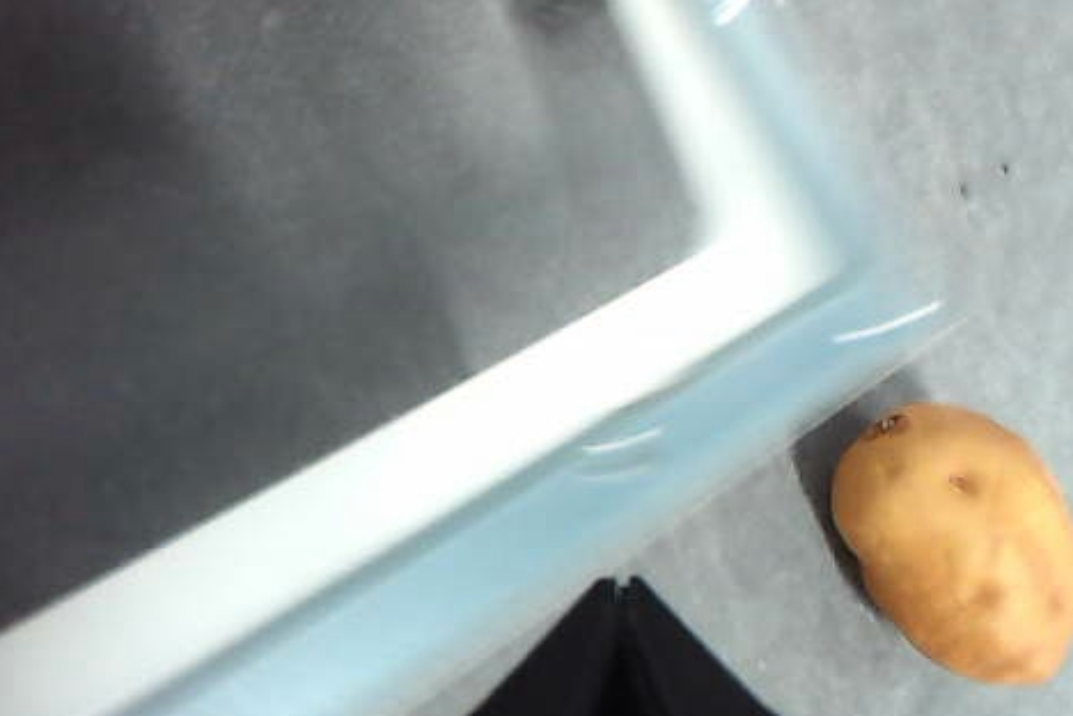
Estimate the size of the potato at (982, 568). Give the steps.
Real size ≈ 9.3 cm
Opposite edges: (882, 418), (1053, 674)
Size in pixels = √((1053 − 882)² + (674 − 418)²) = 308 px
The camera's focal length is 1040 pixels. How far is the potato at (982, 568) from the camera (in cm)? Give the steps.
Depth = focal length × real size ÷ size in pixels = 1040 × 9.3 ÷ 308 = 31.4 cm
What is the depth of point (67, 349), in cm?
21.1
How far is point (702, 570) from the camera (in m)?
0.302
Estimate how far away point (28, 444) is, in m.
0.207
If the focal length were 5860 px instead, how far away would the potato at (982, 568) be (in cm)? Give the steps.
Depth = focal length × real size ÷ size in pixels = 5860 × 9.3 ÷ 308 = 176.9 cm
